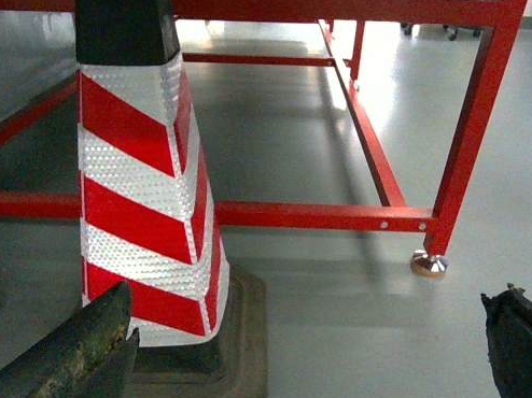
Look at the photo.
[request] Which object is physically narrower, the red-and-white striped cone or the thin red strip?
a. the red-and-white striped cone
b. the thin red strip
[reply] b
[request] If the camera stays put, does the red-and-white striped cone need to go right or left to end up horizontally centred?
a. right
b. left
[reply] a
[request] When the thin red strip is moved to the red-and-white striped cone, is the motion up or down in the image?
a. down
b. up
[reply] a
